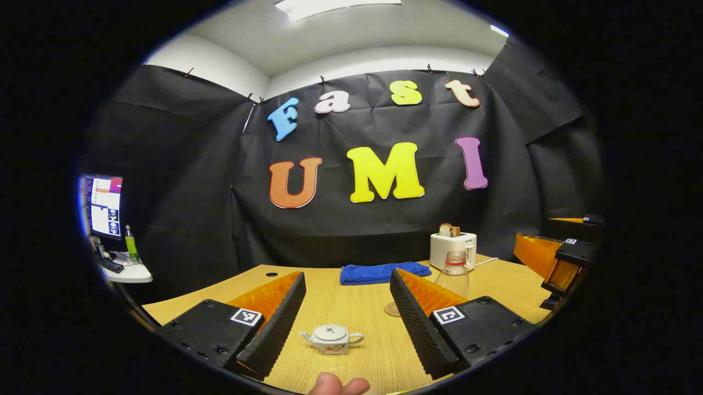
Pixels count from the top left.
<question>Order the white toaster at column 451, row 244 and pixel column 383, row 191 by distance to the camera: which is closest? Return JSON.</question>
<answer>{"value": "white toaster at column 451, row 244"}</answer>
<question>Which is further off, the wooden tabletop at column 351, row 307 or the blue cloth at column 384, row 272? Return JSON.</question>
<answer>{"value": "blue cloth"}</answer>
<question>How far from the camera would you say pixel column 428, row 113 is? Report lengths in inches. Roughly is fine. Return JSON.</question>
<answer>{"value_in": 32}</answer>
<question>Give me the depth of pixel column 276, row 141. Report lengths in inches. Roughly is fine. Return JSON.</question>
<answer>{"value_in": 38}</answer>
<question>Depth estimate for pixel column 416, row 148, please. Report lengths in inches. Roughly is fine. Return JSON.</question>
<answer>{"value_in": 31}</answer>
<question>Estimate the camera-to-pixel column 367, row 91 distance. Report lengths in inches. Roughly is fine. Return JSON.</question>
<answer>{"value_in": 37}</answer>
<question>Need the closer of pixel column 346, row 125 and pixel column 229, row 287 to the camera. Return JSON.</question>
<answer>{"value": "pixel column 229, row 287"}</answer>
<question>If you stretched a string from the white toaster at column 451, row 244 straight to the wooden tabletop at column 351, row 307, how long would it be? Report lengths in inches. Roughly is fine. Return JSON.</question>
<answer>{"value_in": 15}</answer>
